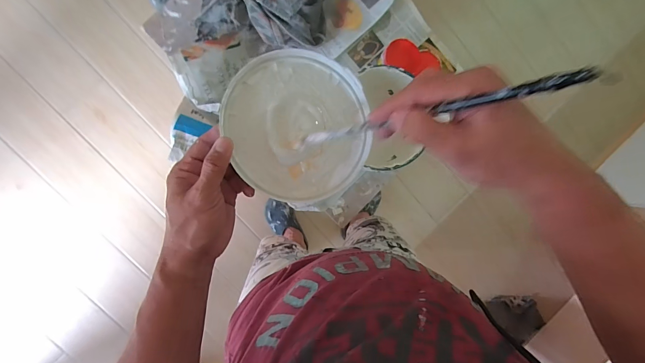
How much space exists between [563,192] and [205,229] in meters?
0.312

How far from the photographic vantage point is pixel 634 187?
1709mm

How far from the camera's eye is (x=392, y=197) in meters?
1.364

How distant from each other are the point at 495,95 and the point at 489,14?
1.441 meters

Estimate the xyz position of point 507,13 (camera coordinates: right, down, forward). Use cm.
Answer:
(79.9, -72.5, 135.8)

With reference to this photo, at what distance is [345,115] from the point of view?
0.385m

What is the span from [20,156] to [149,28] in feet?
2.685

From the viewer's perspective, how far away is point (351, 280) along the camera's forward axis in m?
0.301

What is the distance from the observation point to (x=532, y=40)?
138.0 centimetres

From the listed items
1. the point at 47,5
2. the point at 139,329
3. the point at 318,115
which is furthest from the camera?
the point at 47,5

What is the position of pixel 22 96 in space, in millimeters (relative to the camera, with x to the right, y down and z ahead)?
(-1007, -285, 1058)

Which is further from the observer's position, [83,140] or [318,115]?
[83,140]

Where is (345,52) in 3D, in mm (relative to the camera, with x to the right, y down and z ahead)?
(50, -278, 676)

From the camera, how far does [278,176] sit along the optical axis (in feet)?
1.193

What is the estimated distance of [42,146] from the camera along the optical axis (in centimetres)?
106.9

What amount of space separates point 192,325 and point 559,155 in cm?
36.6

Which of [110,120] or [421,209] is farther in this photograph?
[421,209]

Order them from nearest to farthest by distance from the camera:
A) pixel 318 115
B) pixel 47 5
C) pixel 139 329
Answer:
1. pixel 139 329
2. pixel 318 115
3. pixel 47 5

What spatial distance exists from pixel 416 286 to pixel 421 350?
0.066 m

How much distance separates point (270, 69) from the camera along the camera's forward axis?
1.182 feet

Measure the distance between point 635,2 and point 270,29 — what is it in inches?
66.99

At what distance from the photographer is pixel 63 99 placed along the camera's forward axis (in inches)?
42.45

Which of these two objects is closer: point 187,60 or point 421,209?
point 187,60
